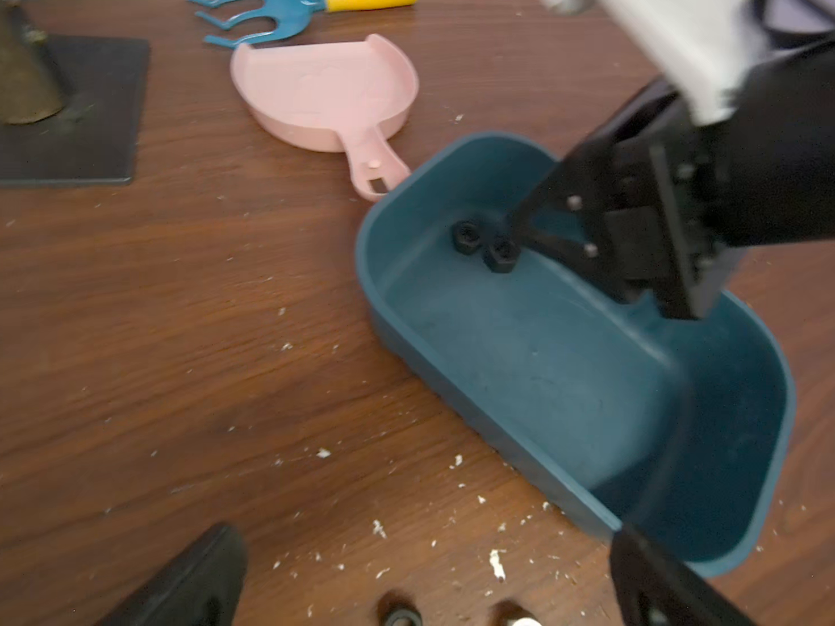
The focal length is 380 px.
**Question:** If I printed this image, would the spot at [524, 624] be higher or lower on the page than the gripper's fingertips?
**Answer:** Lower

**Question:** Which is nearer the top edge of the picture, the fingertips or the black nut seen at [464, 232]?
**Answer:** The black nut seen at [464, 232]

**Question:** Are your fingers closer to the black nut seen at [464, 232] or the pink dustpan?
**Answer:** The black nut

